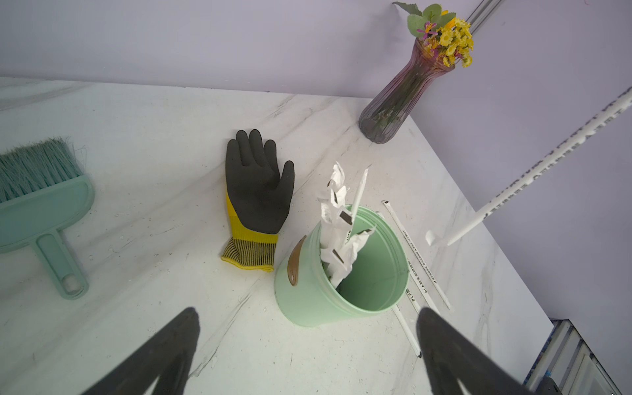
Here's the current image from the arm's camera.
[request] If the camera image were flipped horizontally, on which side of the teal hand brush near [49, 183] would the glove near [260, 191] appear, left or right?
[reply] left
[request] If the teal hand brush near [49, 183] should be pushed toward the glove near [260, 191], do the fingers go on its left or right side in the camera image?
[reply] left
